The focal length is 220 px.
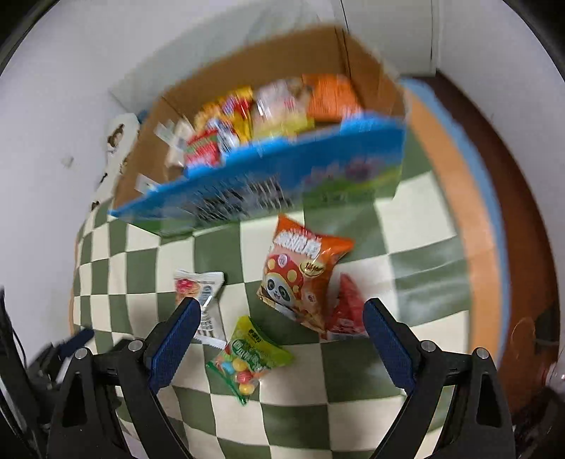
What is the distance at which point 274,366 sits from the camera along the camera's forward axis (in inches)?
8.03

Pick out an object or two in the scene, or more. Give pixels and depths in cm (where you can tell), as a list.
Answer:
- orange panda packet (300, 279): 18.1 cm
- white packet (203, 300)
- green candy bag (249, 353): 21.2 cm
- red packet (348, 311): 17.4 cm

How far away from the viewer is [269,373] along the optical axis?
0.209 m

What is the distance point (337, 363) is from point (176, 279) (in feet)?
0.760

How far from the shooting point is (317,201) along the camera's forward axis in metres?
0.214

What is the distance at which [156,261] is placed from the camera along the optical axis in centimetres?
30.1

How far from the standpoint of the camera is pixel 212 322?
0.813ft

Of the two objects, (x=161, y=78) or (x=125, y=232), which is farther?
(x=161, y=78)

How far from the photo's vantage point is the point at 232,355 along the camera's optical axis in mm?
217

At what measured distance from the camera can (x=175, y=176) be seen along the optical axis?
302 millimetres

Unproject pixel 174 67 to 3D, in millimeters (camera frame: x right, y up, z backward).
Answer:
(-755, 1208, -1027)

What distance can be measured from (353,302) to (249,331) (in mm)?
116

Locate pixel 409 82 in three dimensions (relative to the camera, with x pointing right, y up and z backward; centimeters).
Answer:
(23.9, 29.7, -27.6)

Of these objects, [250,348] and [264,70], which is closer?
[250,348]

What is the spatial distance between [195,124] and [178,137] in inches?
1.67

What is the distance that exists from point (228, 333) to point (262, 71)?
38.6cm

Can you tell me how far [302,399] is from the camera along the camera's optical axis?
0.190 m
